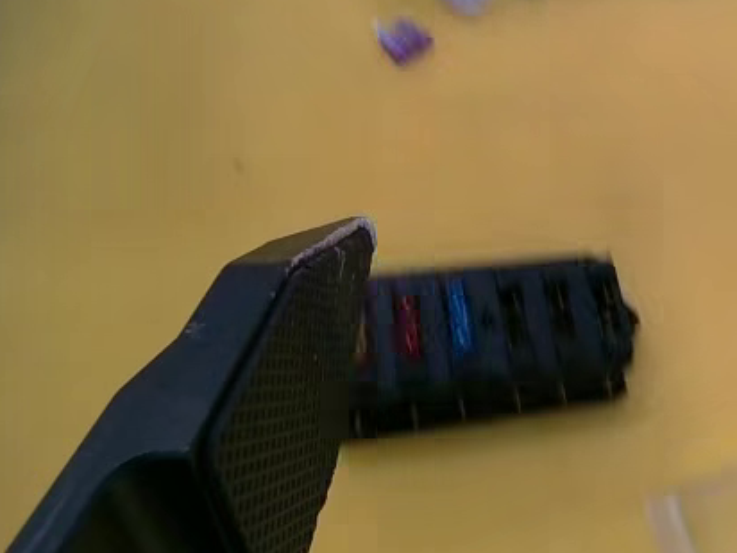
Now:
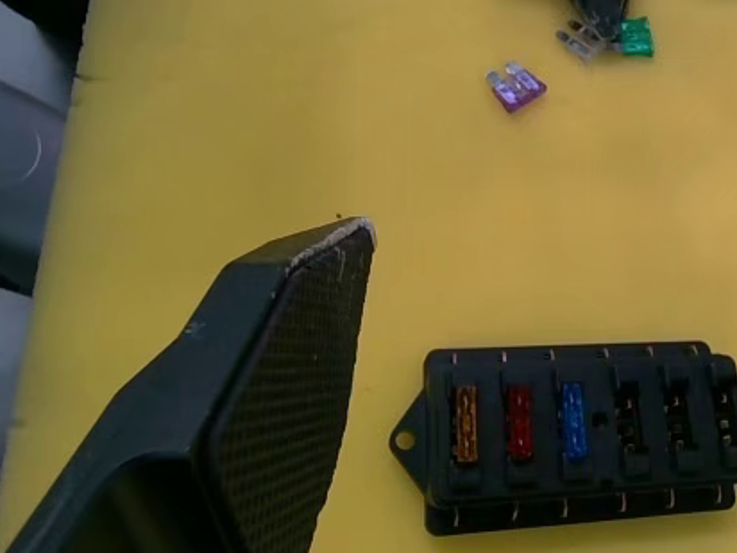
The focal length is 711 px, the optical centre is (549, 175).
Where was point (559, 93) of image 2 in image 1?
[446, 39]
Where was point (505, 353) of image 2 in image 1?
[398, 273]
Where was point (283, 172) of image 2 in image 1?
[174, 126]
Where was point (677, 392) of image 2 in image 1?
[559, 291]
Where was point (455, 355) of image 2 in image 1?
hidden
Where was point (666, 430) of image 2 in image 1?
[550, 326]
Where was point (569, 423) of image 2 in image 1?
[455, 323]
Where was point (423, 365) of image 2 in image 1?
hidden
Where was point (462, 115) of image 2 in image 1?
[351, 64]
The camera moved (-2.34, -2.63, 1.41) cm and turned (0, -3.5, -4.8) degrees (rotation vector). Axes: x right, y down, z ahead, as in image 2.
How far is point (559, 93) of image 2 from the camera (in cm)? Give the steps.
In image 1: (446, 39)
Lens distortion: small
Corrected for the turn = (446, 39) rotated by (0, 3.5, 4.8) degrees = (502, 34)
Parallax in y = 34 - 93 = -59 px
Pixels from centre = 34 - 175 = -141 px
Depth = (focal length × move down - pixels from centre × move ahead) / parallax = (711 × (-2.63) - (-141) × 1.41) / (-59) = (-1869.93 - (-198.81)) / (-59) = -1671.12 / (-59) = 28.3 cm
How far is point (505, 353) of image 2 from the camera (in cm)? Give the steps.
In image 1: (398, 273)
Lens distortion: small
Corrected for the turn = (398, 273) rotated by (0, 3.5, 4.8) degrees = (435, 261)
Parallax in y = 261 - 353 = -92 px
Pixels from centre = 261 - 175 = 86 px
Depth = (focal length × move down - pixels from centre × move ahead) / parallax = (711 × (-2.63) - 86 × 1.41) / (-92) = (-1869.93 - 121.26) / (-92) = -1991.19 / (-92) = 21.6 cm
